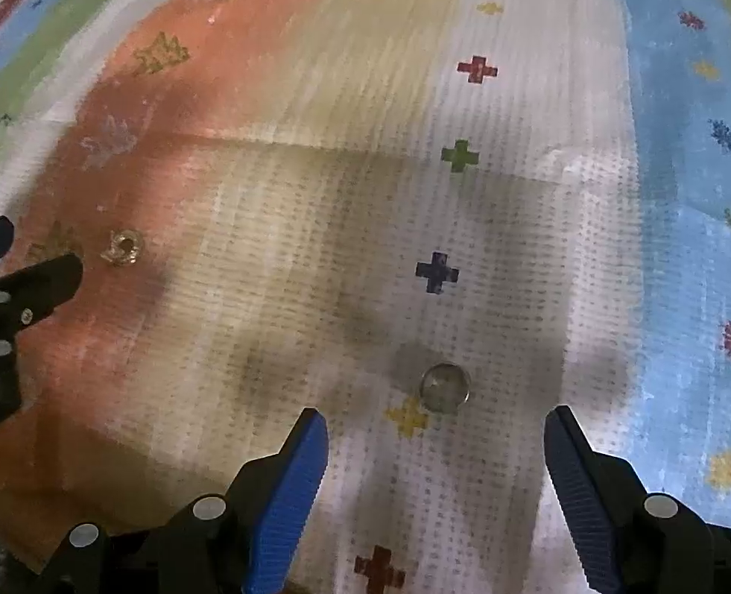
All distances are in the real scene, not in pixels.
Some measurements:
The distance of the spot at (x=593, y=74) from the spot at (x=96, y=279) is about 0.27 meters.
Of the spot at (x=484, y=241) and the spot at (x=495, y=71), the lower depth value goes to the spot at (x=484, y=241).
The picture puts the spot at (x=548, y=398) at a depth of 0.15 meters.
